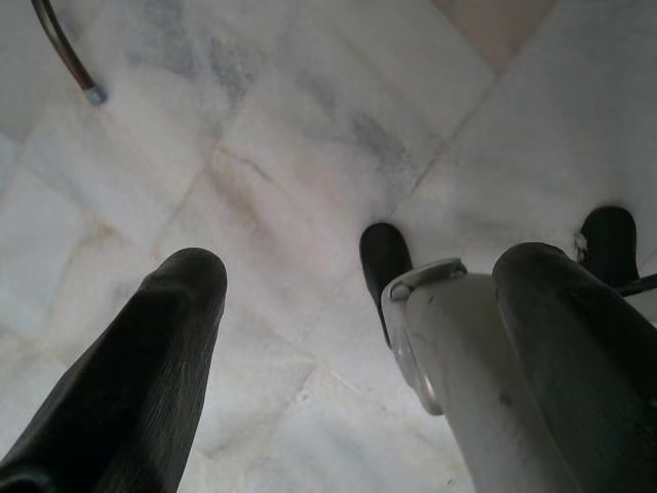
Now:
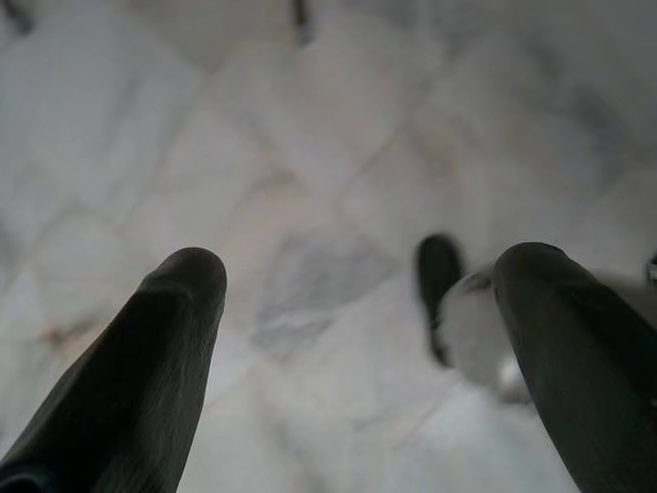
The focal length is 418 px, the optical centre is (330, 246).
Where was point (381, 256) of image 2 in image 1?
hidden
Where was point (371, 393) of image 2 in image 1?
[213, 421]
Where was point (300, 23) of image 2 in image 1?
[88, 86]
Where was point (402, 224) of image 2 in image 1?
hidden
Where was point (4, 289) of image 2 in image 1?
out of view
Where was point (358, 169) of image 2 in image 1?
[168, 217]
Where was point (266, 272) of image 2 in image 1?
[102, 322]
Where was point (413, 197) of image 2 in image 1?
[221, 237]
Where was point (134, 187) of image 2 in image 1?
out of view
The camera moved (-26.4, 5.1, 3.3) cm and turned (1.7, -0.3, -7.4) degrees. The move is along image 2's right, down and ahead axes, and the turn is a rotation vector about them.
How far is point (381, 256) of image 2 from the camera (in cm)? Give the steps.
Same point in image 1: hidden, so can't triangulate
Estimated depth ≈ 57.6 cm
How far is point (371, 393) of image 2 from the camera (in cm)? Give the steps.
Same point in image 1: (213, 421)
Lens distortion: small
Corrected for the turn = (213, 421) rotated by (-1.7, 0.3, 7.4) degrees = (191, 419)
Disparity in x = 191 − 371 = -180 px
Pixels from centre = 191 − 330 = -139 px
Depth = (focal length × move right − pixels from centre × move ahead) ÷ disparity = (418 × (-26.4) − (-139) × 3.3) ÷ (-180) = (-11035.2 − (-458.7)) ÷ (-180) = -10576.5 ÷ (-180) = 58.8 cm
